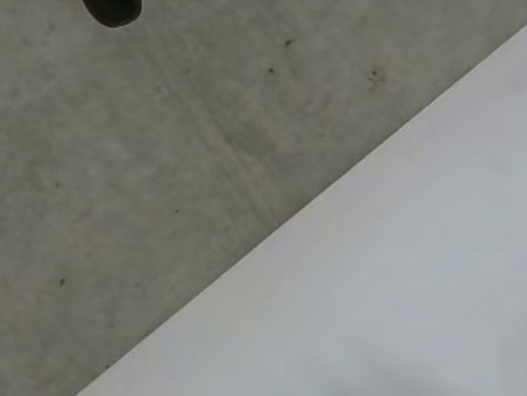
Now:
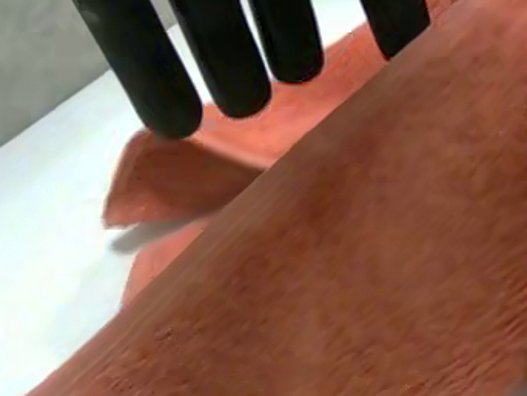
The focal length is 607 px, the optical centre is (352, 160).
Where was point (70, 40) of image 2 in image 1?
[340, 128]
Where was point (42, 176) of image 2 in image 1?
[327, 263]
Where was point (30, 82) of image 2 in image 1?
[308, 166]
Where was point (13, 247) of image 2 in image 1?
[313, 336]
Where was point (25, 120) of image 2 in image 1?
[304, 199]
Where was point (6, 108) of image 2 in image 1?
[290, 189]
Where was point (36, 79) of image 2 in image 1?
[313, 163]
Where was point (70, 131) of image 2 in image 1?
[345, 218]
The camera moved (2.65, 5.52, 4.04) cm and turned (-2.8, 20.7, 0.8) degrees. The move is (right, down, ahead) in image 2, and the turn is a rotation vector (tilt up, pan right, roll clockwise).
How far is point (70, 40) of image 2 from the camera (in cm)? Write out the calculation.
Same point in image 1: (340, 128)
Lens distortion: small
With the camera's turn undone = (340, 128) rotated by (2.8, -20.7, -0.8) degrees = (108, 96)
Parallax in y = 96 - 40 = 56 px
Pixels from centre = 96 - 160 = -64 px
Depth = (focal length * move down - pixels from centre * move ahead) / parallax = (607 * 5.52 - (-64) * 4.04) / 56 = (3350.64 - (-258.56)) / 56 = 3609.2 / 56 = 64.5 cm
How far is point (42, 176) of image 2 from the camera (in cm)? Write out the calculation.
Same point in image 1: (327, 263)
Lens distortion: small
With the camera's turn undone = (327, 263) rotated by (2.8, -20.7, -0.8) degrees = (96, 242)
Parallax in y = 242 - 176 = 66 px
Pixels from centre = 242 - 160 = 82 px
Depth = (focal length * move down - pixels from centre * move ahead) / parallax = (607 * 5.52 - 82 * 4.04) / 66 = (3350.64 - 331.28) / 66 = 3019.36 / 66 = 45.7 cm
